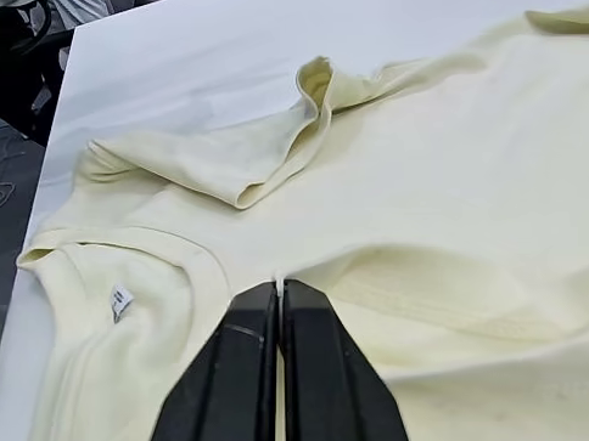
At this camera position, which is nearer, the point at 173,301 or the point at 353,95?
the point at 173,301

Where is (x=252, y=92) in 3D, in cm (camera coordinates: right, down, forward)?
(-3.8, -11.2, 34.5)

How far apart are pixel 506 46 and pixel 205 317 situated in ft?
0.97

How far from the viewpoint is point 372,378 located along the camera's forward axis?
0.06 meters

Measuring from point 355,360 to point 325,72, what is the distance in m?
0.21

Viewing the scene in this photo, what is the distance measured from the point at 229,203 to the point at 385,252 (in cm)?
10.4

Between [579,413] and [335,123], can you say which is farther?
[335,123]

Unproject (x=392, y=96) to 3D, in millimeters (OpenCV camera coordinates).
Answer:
(66, -83, 267)

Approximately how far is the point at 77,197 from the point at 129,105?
6.90 inches

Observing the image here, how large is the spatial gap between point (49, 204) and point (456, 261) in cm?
26.2

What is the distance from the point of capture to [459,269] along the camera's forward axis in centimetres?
12.8

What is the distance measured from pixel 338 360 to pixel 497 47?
12.21 inches

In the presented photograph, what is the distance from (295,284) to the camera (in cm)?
10.3

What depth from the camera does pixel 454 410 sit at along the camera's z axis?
9.5 centimetres

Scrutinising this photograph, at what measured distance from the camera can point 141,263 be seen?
0.18 m

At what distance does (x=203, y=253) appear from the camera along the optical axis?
7.00 inches

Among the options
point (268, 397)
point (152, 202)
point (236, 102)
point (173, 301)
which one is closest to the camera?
point (268, 397)

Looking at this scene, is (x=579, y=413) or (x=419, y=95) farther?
(x=419, y=95)

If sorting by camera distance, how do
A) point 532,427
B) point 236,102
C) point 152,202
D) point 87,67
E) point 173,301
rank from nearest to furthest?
1. point 532,427
2. point 173,301
3. point 152,202
4. point 236,102
5. point 87,67

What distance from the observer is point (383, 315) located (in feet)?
0.39

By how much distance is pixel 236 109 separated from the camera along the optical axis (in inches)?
12.78

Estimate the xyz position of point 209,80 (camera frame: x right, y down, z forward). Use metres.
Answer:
(-0.084, -0.137, 0.386)

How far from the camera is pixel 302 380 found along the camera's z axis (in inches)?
2.36
